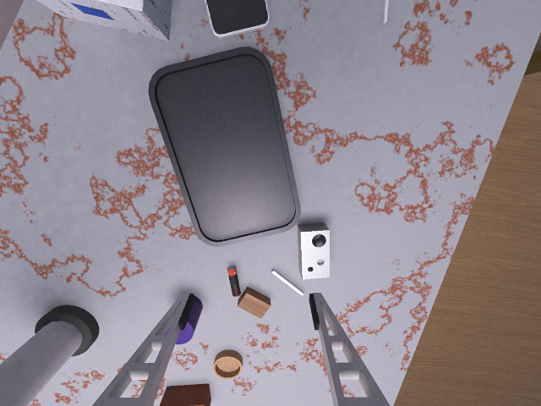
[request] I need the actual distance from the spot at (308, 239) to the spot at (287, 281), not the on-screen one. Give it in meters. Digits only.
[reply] 0.093
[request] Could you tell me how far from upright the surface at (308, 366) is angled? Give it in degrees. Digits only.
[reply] 90
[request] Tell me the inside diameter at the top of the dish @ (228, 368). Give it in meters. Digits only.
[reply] 0.045
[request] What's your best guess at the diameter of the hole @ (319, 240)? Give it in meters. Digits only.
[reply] 0.022
